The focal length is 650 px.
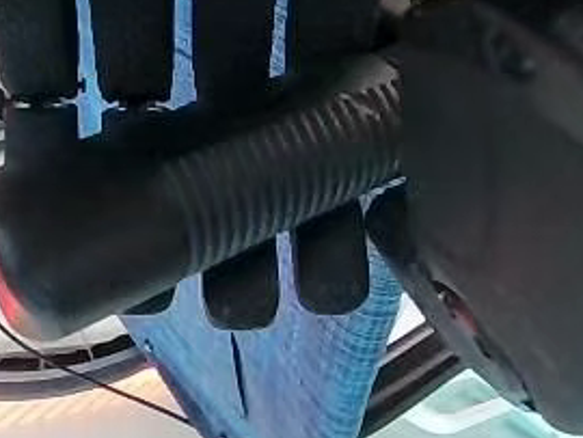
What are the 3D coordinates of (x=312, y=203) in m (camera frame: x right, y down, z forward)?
(0.003, -0.003, 0.110)

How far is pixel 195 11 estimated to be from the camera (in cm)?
10.1

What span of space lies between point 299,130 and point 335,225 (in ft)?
0.080

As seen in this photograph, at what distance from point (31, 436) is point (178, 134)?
1178mm

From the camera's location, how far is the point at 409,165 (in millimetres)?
98

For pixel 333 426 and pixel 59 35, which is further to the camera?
pixel 333 426

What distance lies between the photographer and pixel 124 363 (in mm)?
625

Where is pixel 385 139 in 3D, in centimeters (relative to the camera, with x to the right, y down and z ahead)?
(1.5, -1.3, 11.2)

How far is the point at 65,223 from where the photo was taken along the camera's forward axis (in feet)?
0.285

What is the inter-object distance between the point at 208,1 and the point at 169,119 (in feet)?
0.070

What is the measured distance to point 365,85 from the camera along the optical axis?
0.112m

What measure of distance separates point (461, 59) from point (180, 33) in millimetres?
91

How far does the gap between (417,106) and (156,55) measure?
50mm

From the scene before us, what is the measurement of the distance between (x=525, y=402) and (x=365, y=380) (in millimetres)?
204

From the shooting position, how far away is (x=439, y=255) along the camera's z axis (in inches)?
3.82

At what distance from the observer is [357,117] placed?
0.363 feet

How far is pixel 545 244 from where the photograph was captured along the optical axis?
0.248ft

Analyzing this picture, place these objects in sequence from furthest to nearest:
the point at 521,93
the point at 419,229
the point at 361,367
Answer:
the point at 361,367
the point at 419,229
the point at 521,93

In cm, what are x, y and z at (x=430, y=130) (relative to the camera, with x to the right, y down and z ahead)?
(1.8, -1.2, 9.0)

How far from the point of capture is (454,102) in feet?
0.268

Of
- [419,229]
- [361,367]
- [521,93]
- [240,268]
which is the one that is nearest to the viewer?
[521,93]

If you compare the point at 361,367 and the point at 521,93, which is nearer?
the point at 521,93

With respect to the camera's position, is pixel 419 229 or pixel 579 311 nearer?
pixel 579 311
